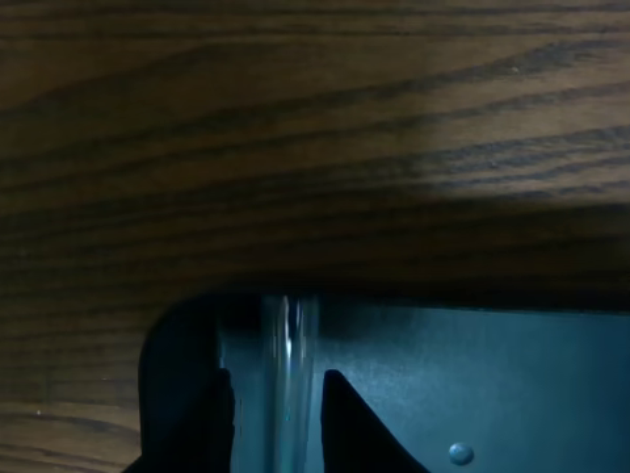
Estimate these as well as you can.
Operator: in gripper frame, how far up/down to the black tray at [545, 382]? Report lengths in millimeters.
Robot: Shift 26 millimeters down.
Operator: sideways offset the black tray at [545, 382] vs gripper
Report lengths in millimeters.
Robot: Maybe 85 millimeters to the right.
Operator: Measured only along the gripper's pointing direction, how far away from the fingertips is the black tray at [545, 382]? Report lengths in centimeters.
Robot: Roughly 3.1 centimeters.
